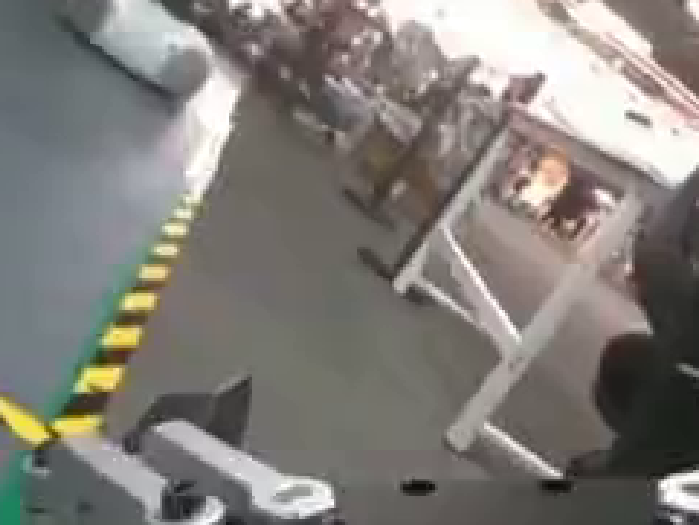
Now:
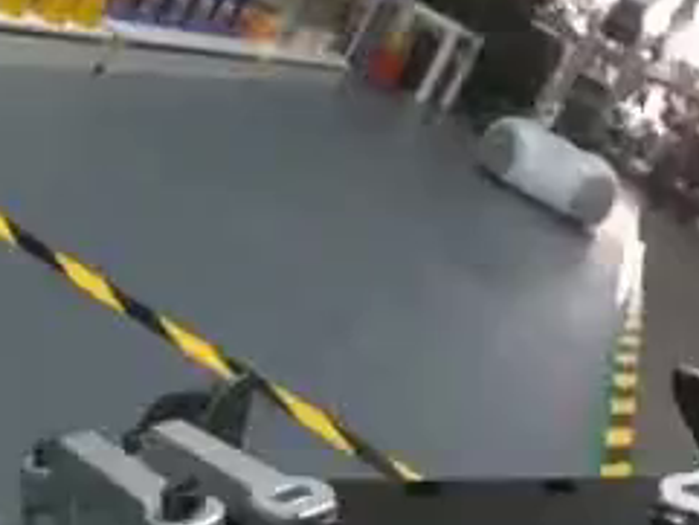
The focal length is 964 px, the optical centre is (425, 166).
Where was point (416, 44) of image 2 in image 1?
out of view
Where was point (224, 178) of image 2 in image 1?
out of view
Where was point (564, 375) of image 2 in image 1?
[96, 240]
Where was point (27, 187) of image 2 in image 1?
out of view
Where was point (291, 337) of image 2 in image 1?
out of view
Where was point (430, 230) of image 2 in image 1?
out of view
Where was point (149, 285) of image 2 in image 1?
out of view
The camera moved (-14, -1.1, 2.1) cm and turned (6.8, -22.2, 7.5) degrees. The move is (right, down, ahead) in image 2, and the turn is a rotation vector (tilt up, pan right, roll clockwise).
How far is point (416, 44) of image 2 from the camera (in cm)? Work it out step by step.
Match in image 1: out of view, so can't triangulate
Estimated depth ≈ 587.6 cm
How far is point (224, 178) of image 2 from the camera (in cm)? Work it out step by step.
Match in image 1: out of view, so can't triangulate
Estimated depth ≈ 223.5 cm
